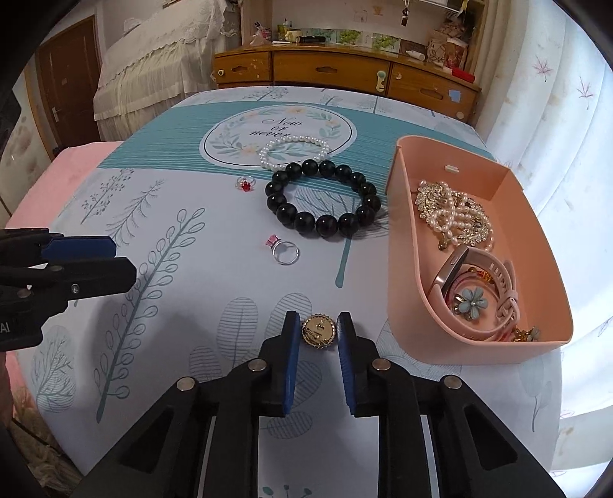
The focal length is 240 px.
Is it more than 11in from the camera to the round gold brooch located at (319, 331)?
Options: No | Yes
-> No
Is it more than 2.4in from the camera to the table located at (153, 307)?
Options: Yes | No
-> Yes
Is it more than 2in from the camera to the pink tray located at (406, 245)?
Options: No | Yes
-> Yes
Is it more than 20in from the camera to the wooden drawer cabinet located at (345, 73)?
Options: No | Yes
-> Yes
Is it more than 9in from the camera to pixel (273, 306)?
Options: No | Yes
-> No
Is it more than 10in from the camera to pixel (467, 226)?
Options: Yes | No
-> No
